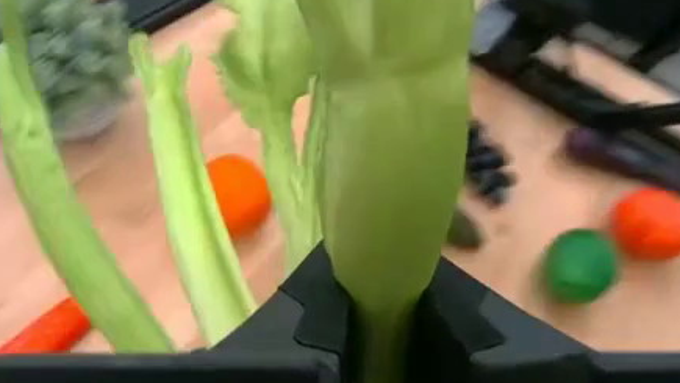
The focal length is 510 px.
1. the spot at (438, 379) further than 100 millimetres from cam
no
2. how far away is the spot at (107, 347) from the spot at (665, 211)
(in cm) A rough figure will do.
54
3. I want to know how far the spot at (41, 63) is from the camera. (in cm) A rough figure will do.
40
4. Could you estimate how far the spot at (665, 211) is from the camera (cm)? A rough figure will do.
53
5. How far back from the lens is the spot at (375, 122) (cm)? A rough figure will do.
7
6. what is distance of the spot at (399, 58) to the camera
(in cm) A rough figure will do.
6
